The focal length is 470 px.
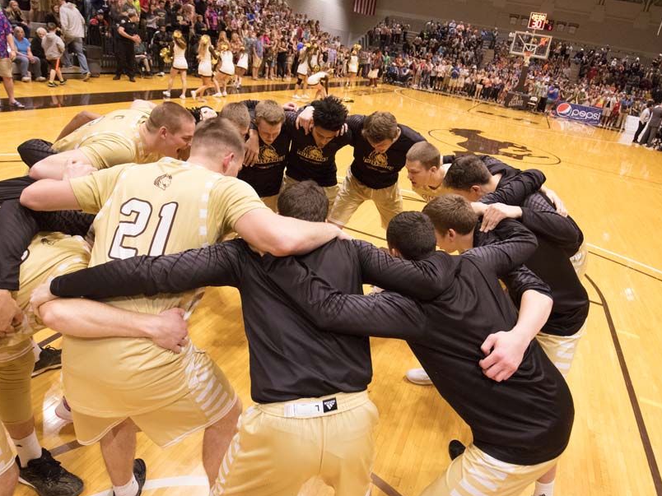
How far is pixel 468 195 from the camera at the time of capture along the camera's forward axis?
10.1 feet

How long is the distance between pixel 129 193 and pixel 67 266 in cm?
47

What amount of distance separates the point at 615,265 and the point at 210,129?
21.2 feet

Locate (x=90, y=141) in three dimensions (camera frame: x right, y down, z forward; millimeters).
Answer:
(-1427, -640, 2783)

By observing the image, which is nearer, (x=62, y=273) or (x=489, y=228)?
(x=62, y=273)

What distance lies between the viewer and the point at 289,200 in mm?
2108

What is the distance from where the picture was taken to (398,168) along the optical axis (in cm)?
488

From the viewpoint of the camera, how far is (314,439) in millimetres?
1879

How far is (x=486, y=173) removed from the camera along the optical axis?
301 cm

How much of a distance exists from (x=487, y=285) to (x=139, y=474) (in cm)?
219

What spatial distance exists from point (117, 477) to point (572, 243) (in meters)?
2.76

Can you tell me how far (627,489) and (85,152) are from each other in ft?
13.0

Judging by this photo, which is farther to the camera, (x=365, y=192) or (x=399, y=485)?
(x=365, y=192)

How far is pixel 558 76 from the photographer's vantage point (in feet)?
99.3

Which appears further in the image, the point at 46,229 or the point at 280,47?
the point at 280,47

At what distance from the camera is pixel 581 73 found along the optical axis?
30669 mm

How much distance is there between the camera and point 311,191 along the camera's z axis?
2.16 meters

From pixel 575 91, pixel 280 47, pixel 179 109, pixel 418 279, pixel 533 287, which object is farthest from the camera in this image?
pixel 575 91

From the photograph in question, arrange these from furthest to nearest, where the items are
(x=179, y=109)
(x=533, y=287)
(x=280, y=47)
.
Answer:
1. (x=280, y=47)
2. (x=179, y=109)
3. (x=533, y=287)

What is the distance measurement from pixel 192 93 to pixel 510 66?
24.6 m

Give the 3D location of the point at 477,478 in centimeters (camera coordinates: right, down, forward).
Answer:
(62, 97, 202)

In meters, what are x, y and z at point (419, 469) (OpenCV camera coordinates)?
(0.57, 1.42, 3.08)

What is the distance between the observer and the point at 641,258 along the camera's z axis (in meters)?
7.07
